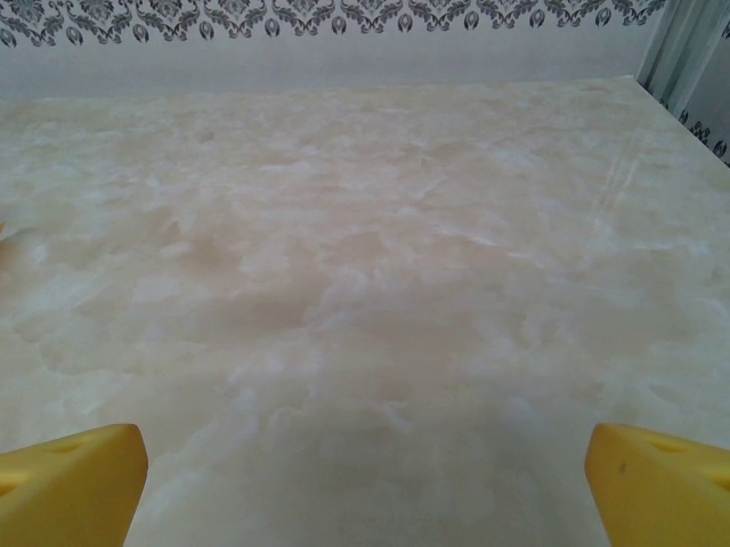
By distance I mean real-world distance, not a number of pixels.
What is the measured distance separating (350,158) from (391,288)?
0.421 ft

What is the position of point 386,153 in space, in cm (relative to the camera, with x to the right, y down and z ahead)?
(1.5, -9.1, 32.5)

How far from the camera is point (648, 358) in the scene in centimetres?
19.9

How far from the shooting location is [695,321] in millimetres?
213

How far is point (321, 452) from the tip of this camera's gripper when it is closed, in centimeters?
8.8

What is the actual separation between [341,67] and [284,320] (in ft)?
0.996

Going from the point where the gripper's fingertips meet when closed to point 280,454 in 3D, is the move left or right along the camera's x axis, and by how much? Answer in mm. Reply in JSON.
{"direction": "left", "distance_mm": 34}

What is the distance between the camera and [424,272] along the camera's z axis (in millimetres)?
240

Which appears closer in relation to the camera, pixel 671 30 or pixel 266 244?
pixel 266 244

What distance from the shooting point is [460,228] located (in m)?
0.264

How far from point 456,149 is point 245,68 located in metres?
0.229

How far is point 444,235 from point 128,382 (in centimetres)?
17.8

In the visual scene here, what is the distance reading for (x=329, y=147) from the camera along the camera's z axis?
13.08 inches

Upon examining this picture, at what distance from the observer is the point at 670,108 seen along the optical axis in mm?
420

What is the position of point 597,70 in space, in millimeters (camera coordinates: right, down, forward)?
(224, -202, 430)

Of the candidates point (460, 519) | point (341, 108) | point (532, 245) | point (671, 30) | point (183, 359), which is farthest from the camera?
point (671, 30)

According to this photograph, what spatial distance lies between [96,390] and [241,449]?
74 mm

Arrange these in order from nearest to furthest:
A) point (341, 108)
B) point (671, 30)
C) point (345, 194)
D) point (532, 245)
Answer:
point (532, 245)
point (345, 194)
point (341, 108)
point (671, 30)

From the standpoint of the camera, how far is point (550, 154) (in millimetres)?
319

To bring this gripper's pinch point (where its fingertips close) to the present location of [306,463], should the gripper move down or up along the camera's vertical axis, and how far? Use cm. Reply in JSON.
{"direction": "down", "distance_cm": 3.5}

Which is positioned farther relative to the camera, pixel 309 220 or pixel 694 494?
pixel 309 220

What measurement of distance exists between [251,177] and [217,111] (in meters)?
0.112

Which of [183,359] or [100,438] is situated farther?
[183,359]

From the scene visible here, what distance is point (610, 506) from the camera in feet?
0.284

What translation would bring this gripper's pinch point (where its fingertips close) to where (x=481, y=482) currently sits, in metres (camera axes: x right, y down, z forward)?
(0.042, 0.040, 0.071)

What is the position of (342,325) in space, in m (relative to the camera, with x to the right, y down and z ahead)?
(-0.011, 0.023, 0.216)

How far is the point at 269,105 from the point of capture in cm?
38.3
